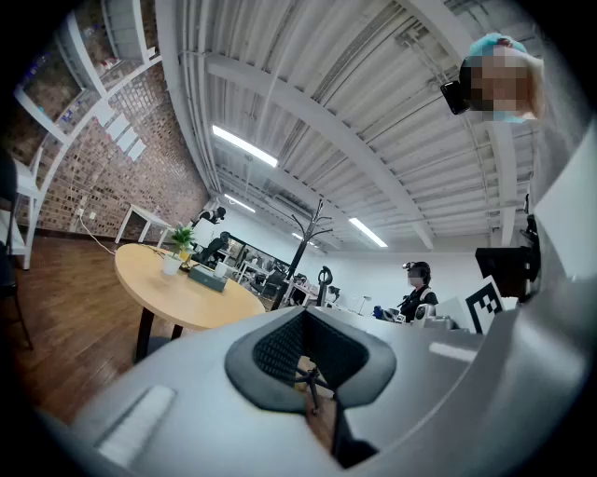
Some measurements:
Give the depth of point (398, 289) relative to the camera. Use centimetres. It's roughly 300.7 cm from the lens.
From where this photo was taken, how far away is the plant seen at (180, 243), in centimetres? 62.7 cm from the camera.
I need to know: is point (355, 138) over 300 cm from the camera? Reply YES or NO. NO
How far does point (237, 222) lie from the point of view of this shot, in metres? The depth is 5.165 m.
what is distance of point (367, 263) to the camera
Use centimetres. Looks like 415.2 cm.
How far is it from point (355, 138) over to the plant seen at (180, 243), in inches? 85.9 in or so.
